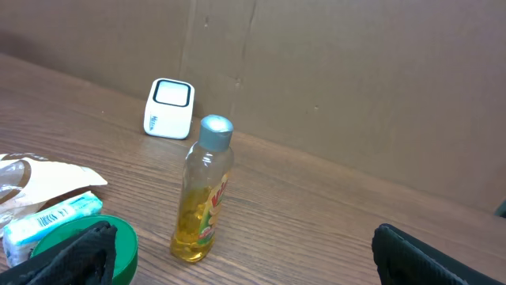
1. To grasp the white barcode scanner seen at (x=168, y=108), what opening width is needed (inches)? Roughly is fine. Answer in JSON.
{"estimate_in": 4}
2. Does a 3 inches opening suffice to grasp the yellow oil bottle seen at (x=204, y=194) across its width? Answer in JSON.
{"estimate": true}
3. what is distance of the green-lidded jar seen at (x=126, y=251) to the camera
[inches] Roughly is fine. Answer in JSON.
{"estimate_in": 7}
